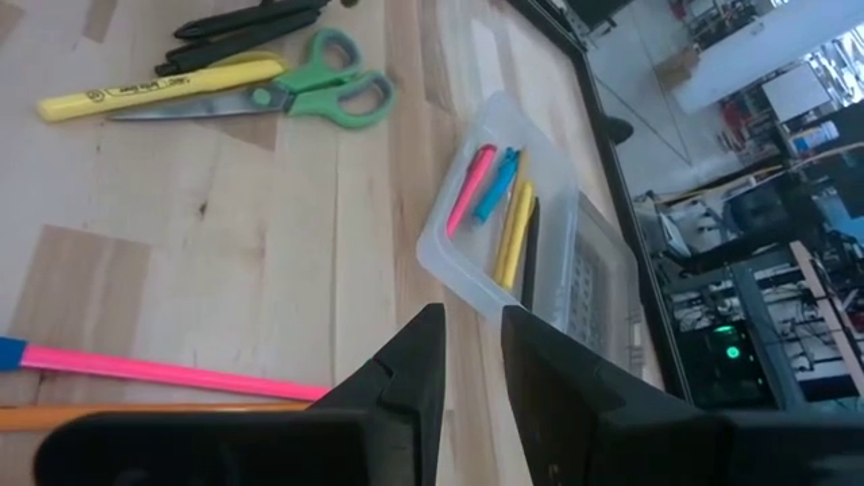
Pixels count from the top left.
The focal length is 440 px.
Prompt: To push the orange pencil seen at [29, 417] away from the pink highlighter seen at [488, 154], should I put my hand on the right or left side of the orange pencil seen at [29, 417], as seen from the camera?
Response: right

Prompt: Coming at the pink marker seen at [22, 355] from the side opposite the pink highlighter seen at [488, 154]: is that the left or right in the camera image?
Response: left

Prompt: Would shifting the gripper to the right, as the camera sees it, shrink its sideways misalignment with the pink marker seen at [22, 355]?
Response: no

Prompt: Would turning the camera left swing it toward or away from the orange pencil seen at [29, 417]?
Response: toward

